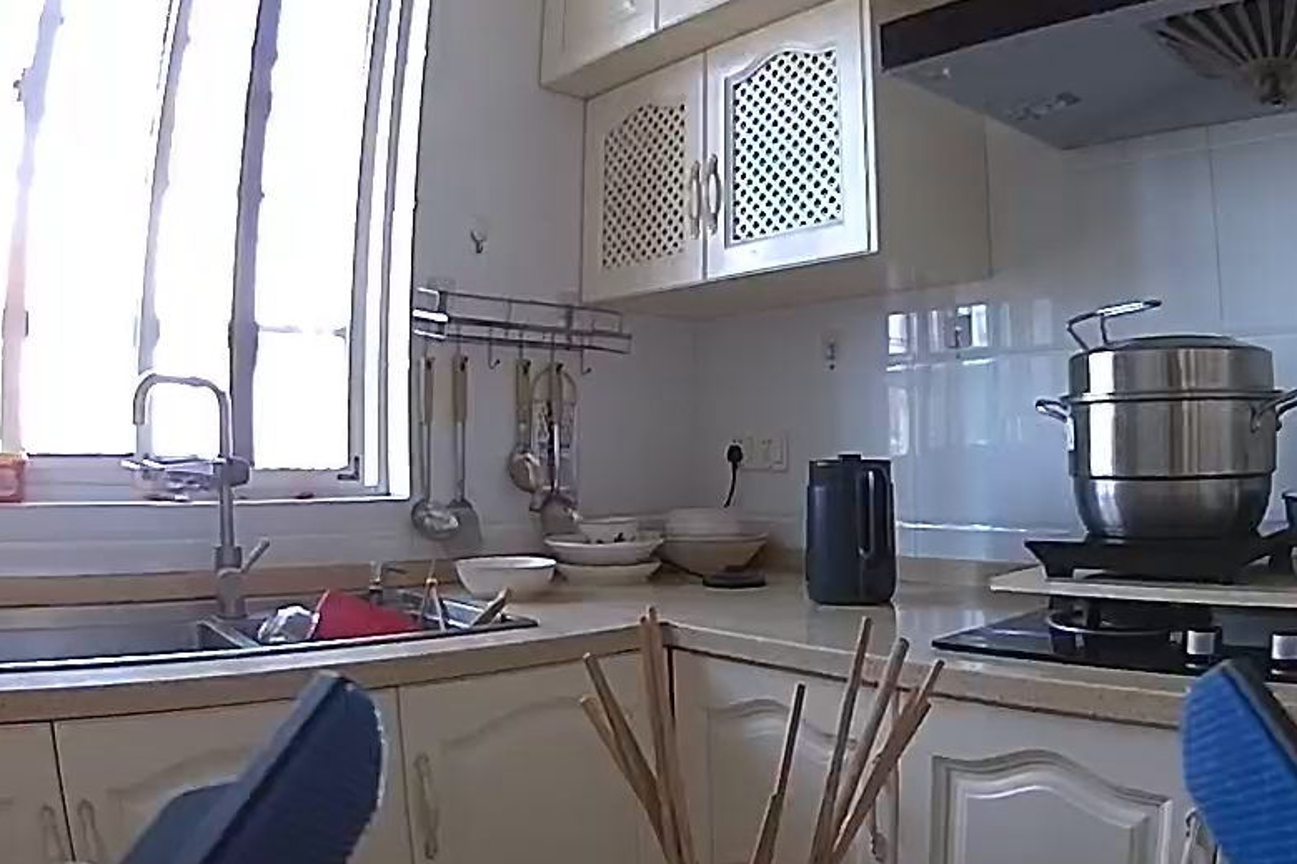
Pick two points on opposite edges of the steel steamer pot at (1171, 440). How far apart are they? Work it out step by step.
Real span ≈ 26.7 cm
Edges: (1119, 542), (1199, 335)
Span in the image = √((1199 - 1119)² + (542 - 335)²) = 222 px
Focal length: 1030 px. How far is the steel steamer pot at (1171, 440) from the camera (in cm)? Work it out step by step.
Depth = focal length × real span / span in the image = 1030 × 26.7 / 222 = 123.9 cm
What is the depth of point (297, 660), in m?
1.072
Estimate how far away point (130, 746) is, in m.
0.870
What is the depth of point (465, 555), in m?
1.795
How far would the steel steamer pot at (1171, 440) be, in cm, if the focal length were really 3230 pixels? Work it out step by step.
Depth = focal length × real span / span in the image = 3230 × 26.7 / 222 = 388.5 cm
